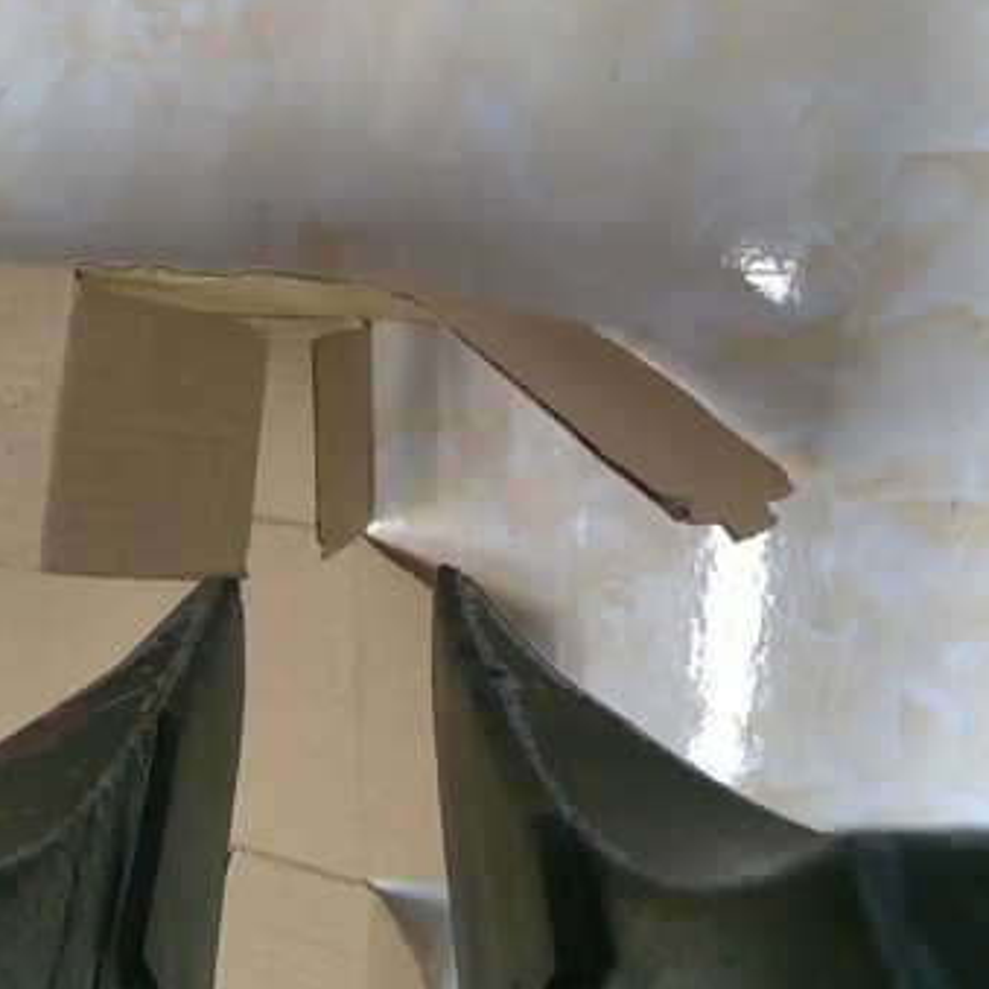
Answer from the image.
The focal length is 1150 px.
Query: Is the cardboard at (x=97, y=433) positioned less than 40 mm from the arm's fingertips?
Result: No.
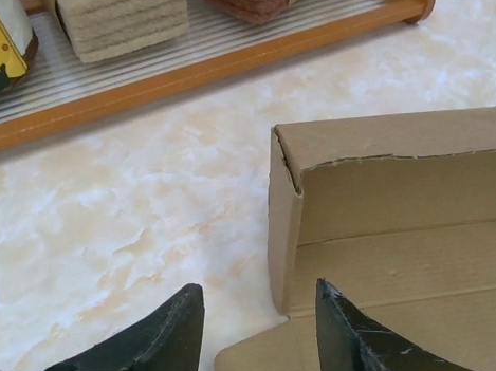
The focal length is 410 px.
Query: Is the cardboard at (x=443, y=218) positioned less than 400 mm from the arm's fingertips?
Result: Yes.
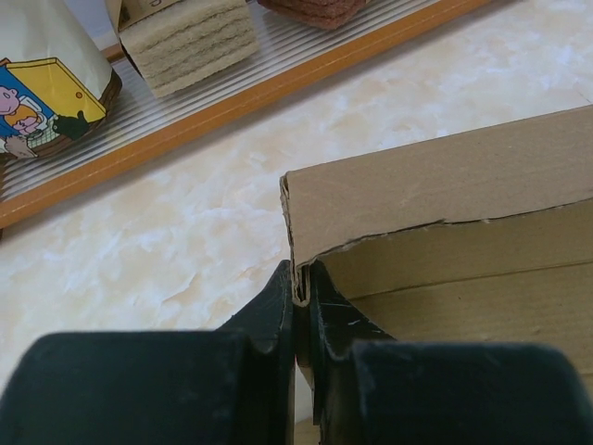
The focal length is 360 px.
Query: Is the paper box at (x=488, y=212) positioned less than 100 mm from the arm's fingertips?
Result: Yes.
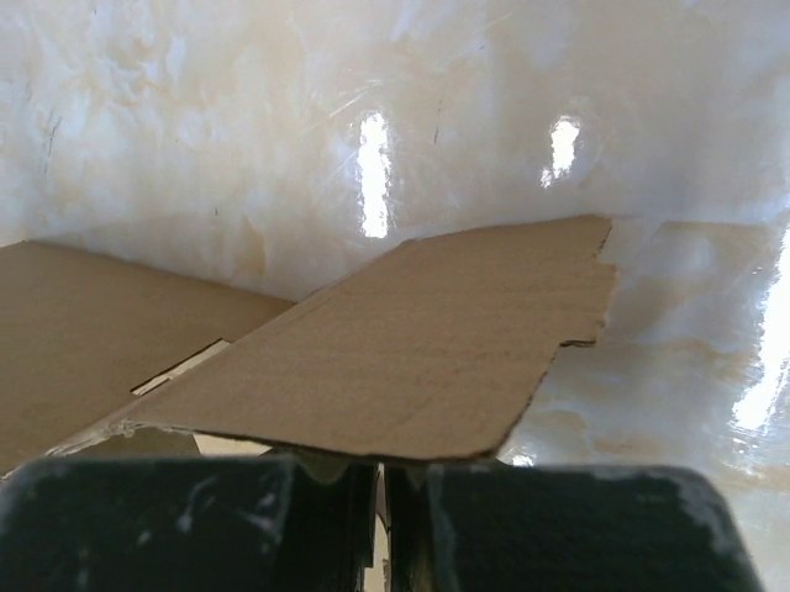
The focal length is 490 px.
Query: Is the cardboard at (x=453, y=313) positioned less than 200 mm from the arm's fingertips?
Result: Yes.
